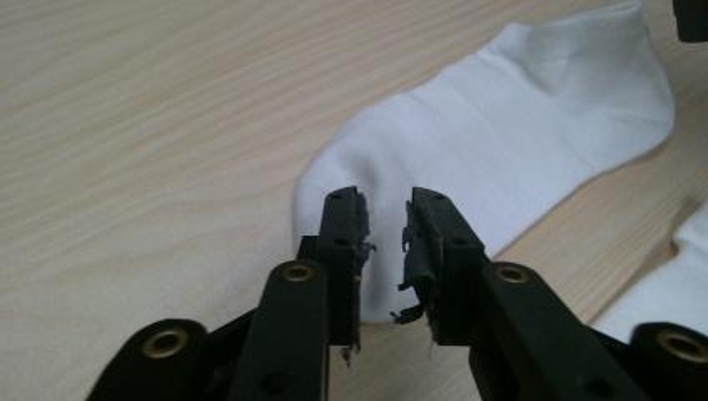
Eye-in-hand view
Q: Let me know whether pixel [555, 47] is farther from the camera than 33 centimeters. Return a boolean.
A: False
Q: How far from the camera would you say pixel [583, 127] is in cm? Leave out the unit.
A: 17
Q: Distance from pixel [555, 47] to pixel [301, 162] in cm? Leave out the unit.
A: 14
Q: For this image, is pixel [69, 298] less than 8 centimeters away from the camera? Return a boolean.
A: False
